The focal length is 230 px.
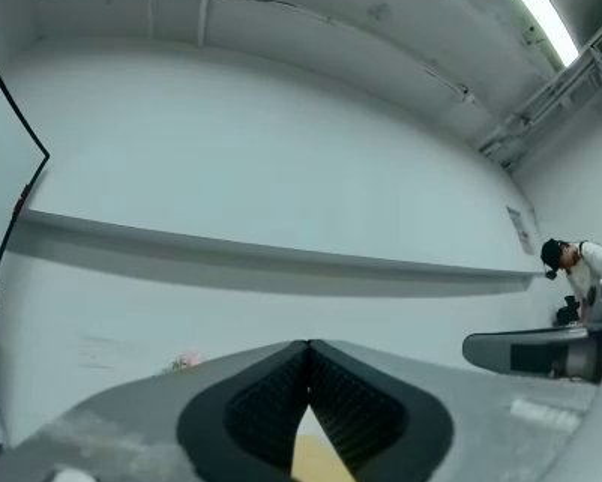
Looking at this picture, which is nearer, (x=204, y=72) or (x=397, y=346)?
(x=397, y=346)

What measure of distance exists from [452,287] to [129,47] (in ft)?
9.241

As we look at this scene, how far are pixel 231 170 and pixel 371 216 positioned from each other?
70.2 cm

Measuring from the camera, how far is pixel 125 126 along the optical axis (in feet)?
2.726

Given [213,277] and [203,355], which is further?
[213,277]

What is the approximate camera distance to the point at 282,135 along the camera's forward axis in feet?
3.695

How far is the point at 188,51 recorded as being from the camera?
47.49 inches

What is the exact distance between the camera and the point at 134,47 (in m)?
1.067

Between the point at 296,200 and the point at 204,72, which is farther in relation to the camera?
the point at 204,72

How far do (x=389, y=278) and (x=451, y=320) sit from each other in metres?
0.519

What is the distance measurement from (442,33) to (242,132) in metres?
1.845

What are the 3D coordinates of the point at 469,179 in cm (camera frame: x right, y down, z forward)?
(151.9, -53.0, 172.2)

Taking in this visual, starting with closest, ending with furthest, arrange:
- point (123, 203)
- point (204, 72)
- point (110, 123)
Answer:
point (123, 203) < point (110, 123) < point (204, 72)

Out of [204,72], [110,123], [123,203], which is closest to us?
[123,203]

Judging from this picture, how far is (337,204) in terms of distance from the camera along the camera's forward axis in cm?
105.2

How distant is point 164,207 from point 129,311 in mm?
420

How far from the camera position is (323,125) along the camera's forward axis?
128.5cm

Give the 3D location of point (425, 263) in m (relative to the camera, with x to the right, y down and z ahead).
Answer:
(0.654, 0.126, 1.110)

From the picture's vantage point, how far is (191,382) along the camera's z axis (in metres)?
0.065

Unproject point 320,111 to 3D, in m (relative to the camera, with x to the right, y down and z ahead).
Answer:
(0.130, -0.844, 1.338)

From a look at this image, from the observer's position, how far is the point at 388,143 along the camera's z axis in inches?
57.07

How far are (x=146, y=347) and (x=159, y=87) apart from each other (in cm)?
131.4

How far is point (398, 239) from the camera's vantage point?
3.609 ft
